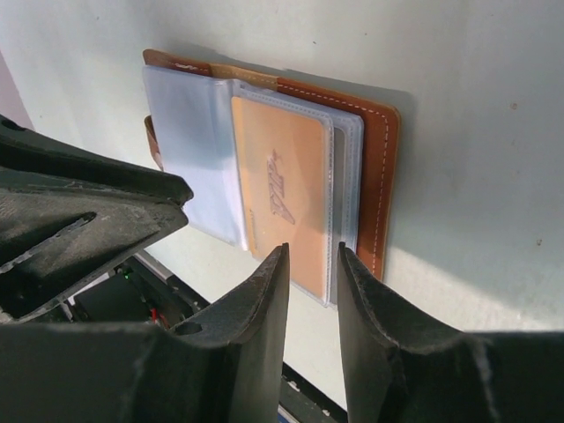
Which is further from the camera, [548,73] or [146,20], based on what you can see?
[146,20]

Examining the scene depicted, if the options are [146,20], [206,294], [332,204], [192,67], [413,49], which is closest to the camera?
[413,49]

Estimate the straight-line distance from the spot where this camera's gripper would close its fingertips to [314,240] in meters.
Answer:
0.02

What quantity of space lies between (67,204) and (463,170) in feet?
0.50

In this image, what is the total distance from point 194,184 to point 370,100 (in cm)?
12.6

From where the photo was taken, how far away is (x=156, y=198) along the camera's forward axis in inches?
6.75

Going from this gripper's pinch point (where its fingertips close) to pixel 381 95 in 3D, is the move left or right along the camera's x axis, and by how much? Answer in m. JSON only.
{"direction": "right", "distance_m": 0.022}

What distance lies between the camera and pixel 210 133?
0.630 ft

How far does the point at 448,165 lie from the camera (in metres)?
0.12

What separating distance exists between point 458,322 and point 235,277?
0.553ft

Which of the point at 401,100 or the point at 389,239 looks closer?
the point at 401,100

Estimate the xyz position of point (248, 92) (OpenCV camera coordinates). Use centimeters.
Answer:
(-1.4, -5.0, 16.0)

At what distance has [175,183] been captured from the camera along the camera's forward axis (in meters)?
0.19

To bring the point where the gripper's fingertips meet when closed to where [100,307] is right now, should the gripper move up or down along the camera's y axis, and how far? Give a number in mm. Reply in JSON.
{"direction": "down", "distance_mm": 80}

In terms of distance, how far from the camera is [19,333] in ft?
0.12

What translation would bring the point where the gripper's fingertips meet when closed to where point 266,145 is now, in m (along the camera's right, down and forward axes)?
(-0.018, -0.045, 0.014)

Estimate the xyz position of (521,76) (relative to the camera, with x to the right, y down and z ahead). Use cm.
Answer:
(6.3, -3.6, 9.4)

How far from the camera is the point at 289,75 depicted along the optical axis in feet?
0.51

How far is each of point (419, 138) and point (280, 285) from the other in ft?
0.22

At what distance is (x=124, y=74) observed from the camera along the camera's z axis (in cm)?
27.1

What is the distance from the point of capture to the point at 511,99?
0.10 m

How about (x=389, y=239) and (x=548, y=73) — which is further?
(x=389, y=239)

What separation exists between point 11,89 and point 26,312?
1.638 feet

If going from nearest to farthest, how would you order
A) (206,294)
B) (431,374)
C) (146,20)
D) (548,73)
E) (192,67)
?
(431,374)
(548,73)
(192,67)
(146,20)
(206,294)

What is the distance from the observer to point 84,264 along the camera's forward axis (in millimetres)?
177

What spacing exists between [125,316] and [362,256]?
0.33 m

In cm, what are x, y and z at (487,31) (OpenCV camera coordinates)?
(5.5, -4.8, 9.6)
